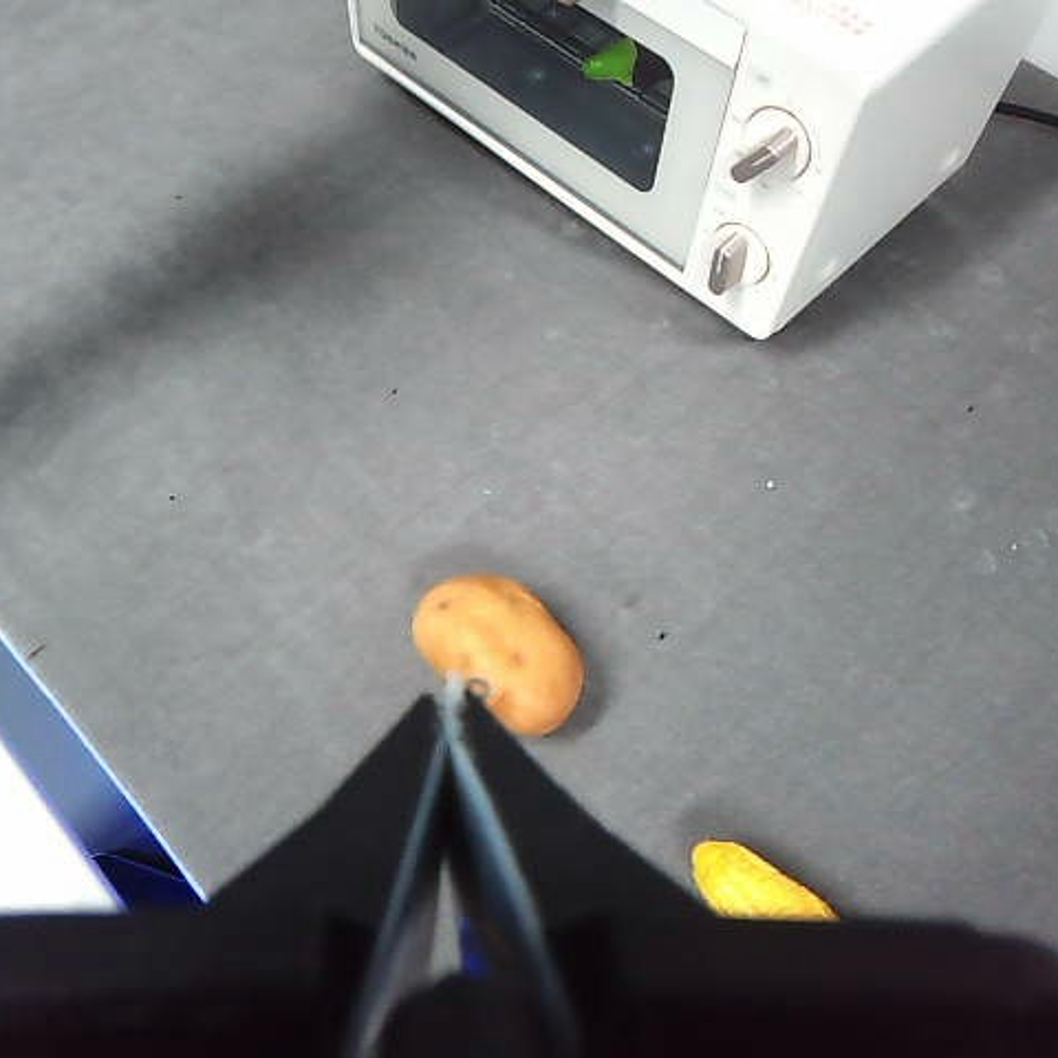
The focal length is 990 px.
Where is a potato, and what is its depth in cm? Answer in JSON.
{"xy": [481, 627], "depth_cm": 47.2}
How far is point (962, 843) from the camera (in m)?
0.47
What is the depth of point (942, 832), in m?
0.48
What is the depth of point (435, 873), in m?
0.12
